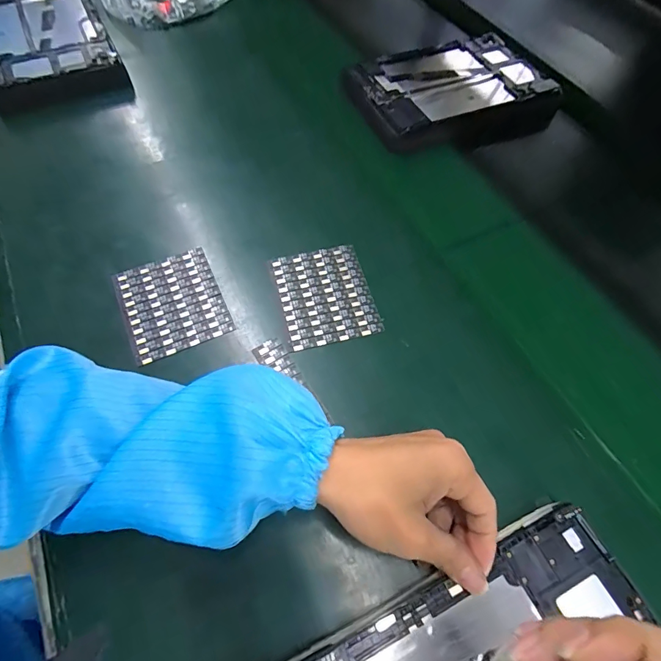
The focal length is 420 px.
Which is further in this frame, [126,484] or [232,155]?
[232,155]

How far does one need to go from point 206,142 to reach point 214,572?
15.97 inches

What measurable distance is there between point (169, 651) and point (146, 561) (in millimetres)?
53

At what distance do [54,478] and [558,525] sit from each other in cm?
30.3

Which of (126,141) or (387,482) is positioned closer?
(387,482)

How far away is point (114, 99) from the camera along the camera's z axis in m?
0.505

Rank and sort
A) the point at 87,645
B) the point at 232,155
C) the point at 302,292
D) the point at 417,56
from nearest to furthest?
the point at 87,645
the point at 302,292
the point at 232,155
the point at 417,56

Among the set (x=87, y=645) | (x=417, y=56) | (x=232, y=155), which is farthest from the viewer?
(x=417, y=56)

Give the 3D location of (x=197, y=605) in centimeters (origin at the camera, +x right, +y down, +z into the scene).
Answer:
(-8.3, 17.3, 26.1)

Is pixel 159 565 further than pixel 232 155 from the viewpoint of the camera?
No

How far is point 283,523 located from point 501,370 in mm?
208

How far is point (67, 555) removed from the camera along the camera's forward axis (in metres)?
0.273

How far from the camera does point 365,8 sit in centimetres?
81.9

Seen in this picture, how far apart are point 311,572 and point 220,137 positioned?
1.382 feet

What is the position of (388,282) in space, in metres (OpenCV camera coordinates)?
(0.056, -0.047, 0.406)

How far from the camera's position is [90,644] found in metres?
0.250

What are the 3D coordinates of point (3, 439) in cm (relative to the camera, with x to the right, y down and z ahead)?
(-18.3, 6.1, 23.2)

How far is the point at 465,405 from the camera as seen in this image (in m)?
0.325

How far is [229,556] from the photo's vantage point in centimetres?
27.3

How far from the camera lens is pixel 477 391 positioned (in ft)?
1.089

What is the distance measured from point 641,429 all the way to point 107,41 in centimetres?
69.7

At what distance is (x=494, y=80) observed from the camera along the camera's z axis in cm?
51.2

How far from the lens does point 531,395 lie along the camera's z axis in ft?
1.101
